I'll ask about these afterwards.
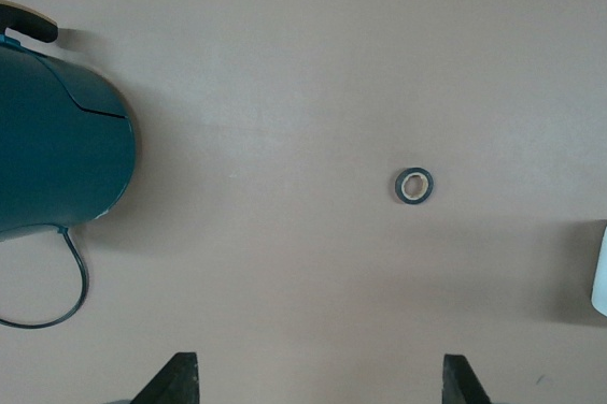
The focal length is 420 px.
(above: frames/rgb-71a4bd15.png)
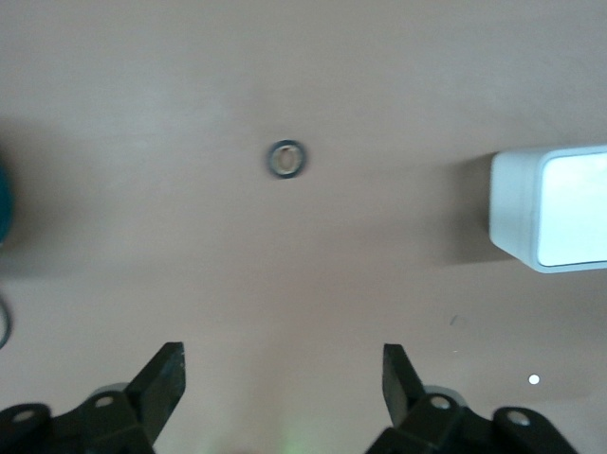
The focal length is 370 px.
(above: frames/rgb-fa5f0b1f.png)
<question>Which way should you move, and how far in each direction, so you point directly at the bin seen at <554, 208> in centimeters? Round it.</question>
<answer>Right: 30cm and up: 7cm.</answer>
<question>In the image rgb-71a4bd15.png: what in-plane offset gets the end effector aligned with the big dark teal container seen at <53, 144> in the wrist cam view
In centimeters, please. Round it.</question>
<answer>Left: 29cm and up: 12cm.</answer>
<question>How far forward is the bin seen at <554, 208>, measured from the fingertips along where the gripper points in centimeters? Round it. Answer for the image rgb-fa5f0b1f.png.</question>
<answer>27cm.</answer>
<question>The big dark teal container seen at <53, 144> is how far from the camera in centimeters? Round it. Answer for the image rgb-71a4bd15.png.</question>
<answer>43cm.</answer>
